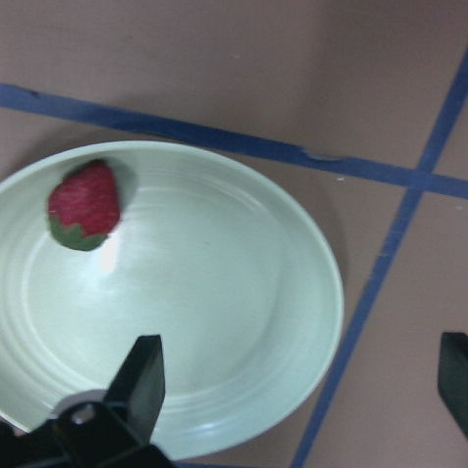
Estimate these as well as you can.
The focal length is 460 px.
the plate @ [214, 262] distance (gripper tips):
9 centimeters
